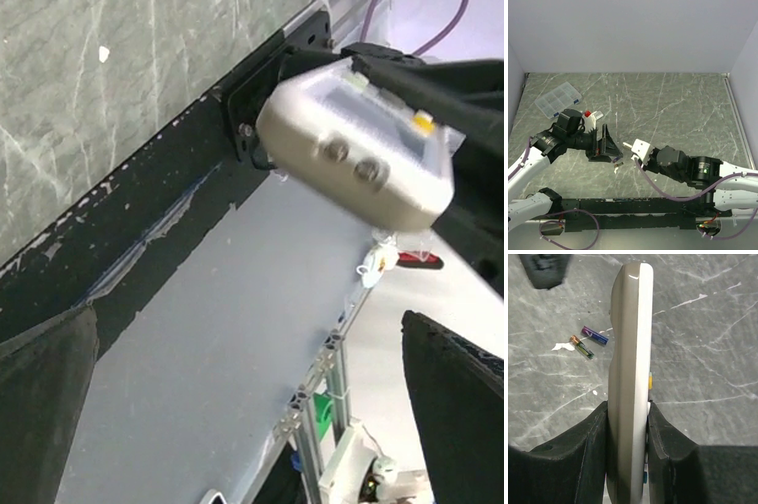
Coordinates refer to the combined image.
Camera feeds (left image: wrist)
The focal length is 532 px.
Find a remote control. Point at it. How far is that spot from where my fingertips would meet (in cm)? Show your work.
Where the fingertips would meet: at (247, 320), depth: about 14.9 cm
Remote control: at (357, 157), depth: about 11.7 cm
Ahead = object depth - fingertip depth = 11.7 - 14.9 = -3.2 cm
Right of the fingertips: about 2.6 cm
Down from the fingertips: about -4.0 cm
Distance = sqrt(ahead^2 + right^2 + down^2) = sqrt((-3.2)^2 + 2.6^2 + (-4.0)^2) = 5.7 cm
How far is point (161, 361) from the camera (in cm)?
48.4
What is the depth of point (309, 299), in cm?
75.3
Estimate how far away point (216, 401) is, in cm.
59.7
